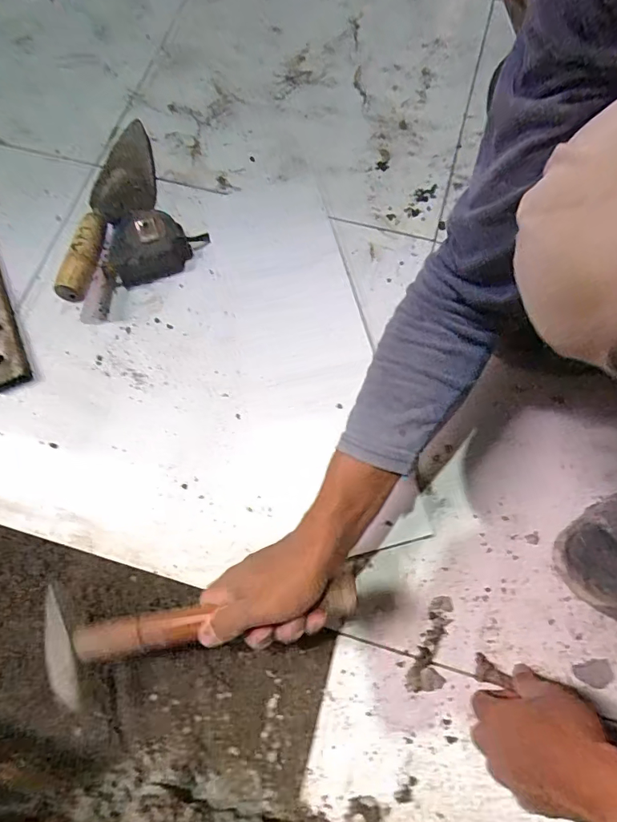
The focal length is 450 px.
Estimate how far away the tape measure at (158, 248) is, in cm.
59.2
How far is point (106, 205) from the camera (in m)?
0.576
